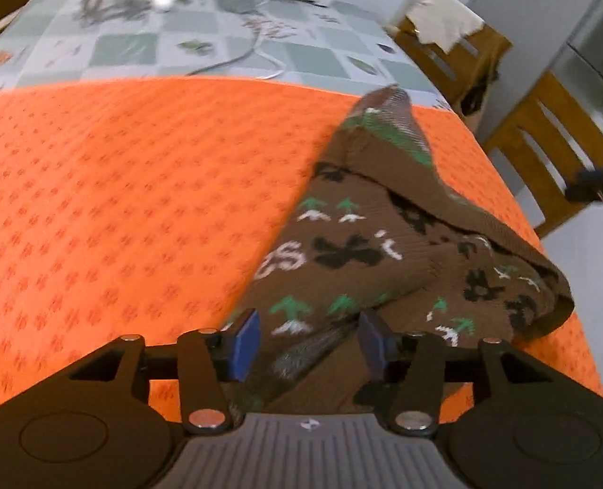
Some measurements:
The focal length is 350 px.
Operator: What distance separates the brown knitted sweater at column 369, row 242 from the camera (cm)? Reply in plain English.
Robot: The brown knitted sweater at column 369, row 242 has a depth from the camera of 25.7 cm.
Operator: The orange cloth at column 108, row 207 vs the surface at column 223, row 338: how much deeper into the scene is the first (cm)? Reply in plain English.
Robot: Compared with the surface at column 223, row 338, the orange cloth at column 108, row 207 is farther from the lens by 15.0 cm.
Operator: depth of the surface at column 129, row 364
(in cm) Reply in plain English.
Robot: The range from the camera to the surface at column 129, row 364 is 7.9 cm.
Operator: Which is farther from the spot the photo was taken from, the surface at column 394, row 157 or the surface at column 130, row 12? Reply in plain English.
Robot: Of the surface at column 394, row 157 and the surface at column 130, row 12, the one sitting further away is the surface at column 130, row 12.
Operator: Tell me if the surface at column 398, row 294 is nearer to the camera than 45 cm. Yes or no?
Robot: Yes
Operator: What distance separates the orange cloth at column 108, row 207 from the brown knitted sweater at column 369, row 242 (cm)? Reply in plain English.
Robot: The segment joining the orange cloth at column 108, row 207 and the brown knitted sweater at column 369, row 242 has a length of 21.1 cm.
